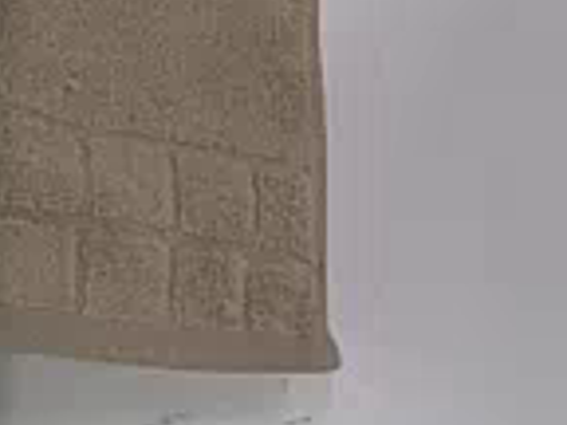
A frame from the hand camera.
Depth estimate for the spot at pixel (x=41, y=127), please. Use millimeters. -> 252 millimeters
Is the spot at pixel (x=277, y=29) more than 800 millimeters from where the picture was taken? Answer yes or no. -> no
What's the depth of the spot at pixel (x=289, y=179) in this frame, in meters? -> 0.302 meters
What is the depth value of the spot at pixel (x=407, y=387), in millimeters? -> 318 millimeters
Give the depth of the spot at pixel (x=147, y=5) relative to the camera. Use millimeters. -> 278 millimeters
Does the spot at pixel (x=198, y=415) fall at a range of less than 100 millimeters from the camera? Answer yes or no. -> no
